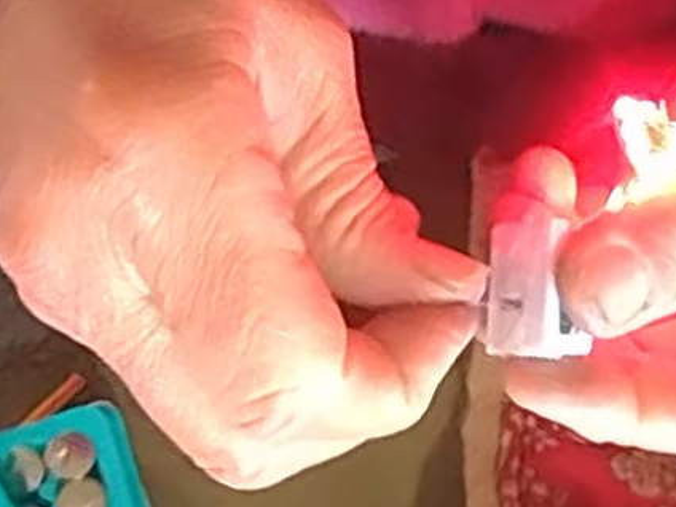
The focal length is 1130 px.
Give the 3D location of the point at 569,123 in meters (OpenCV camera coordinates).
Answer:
(0.065, -0.036, 0.311)

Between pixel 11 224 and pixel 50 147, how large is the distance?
0.016m

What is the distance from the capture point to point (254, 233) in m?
0.179

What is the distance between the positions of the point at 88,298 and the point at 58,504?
0.104 meters

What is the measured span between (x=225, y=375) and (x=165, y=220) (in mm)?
27

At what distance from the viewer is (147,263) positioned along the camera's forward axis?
0.595 feet

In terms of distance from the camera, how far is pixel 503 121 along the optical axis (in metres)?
0.317

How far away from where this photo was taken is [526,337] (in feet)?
0.702

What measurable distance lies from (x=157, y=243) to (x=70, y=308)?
2.3 centimetres

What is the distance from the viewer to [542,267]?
213 millimetres

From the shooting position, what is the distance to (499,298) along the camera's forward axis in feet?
0.732

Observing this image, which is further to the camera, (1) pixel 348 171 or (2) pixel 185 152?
(1) pixel 348 171

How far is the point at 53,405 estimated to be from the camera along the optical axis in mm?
316

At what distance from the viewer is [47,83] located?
0.613 feet

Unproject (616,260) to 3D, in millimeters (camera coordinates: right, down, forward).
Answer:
(52, 1, 207)

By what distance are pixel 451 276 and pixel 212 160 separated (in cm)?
5.5

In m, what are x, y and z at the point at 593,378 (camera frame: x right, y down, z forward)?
(0.050, 0.024, 0.215)

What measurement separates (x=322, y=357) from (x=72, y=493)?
0.393ft

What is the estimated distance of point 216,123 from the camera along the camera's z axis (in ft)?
0.583
